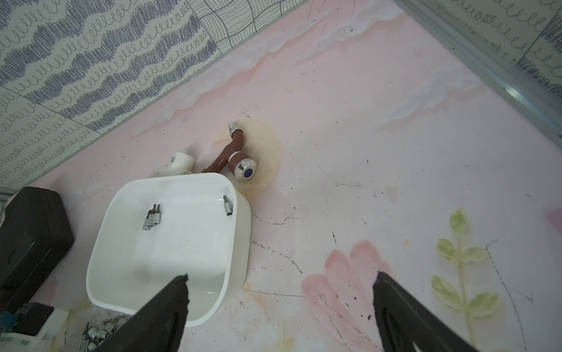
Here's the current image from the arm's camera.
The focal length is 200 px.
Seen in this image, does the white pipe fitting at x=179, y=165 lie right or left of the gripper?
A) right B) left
B
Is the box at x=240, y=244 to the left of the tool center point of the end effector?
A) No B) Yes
B
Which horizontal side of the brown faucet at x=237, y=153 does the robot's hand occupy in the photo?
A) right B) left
A
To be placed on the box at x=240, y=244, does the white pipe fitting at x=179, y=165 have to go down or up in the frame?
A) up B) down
B
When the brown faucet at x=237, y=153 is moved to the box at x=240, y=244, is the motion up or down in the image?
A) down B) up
A
